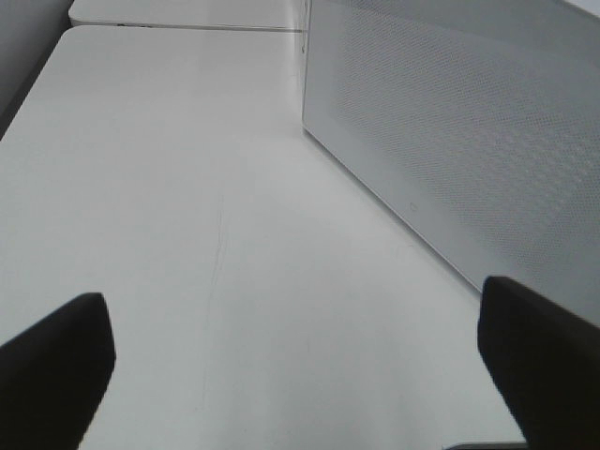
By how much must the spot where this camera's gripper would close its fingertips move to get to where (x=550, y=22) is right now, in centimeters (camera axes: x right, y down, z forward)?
(14.5, -13.6, 14.8)

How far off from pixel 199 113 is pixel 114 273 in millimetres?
235

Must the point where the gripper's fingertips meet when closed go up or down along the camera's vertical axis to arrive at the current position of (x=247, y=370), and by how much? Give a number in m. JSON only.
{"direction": "down", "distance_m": 0.097}

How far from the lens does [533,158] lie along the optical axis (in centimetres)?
31.3

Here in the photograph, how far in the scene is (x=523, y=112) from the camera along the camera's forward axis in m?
0.306

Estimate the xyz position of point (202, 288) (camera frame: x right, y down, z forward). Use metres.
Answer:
(-0.084, 0.074, 0.408)

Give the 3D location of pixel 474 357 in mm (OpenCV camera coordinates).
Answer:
(142, 123, 375)

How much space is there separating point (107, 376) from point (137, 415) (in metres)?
0.253

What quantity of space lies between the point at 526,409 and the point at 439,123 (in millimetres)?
297

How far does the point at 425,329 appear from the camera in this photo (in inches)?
15.33

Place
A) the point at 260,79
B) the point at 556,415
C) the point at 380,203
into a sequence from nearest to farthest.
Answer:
1. the point at 556,415
2. the point at 380,203
3. the point at 260,79

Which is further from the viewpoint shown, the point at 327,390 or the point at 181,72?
the point at 181,72

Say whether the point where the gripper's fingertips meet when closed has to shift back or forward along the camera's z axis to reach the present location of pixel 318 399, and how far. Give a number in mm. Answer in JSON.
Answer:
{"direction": "forward", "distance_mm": 227}

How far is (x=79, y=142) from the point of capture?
529 mm

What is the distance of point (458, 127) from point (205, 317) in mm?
255

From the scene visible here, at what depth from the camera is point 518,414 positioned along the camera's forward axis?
0.105m

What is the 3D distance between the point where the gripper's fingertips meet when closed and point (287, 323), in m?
0.276

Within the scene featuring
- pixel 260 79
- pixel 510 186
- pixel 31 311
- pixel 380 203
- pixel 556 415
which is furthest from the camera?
pixel 260 79

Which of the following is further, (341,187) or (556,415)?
(341,187)

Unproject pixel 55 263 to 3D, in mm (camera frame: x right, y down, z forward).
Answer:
(-218, 53, 419)

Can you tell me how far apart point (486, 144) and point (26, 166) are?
45.7cm

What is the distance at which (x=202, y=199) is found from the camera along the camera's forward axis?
47.8 cm

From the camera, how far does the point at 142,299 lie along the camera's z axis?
399 mm

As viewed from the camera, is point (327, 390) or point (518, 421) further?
point (327, 390)

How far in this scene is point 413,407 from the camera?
1.139 feet

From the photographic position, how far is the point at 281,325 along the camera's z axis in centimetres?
38.7

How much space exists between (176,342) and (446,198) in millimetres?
255
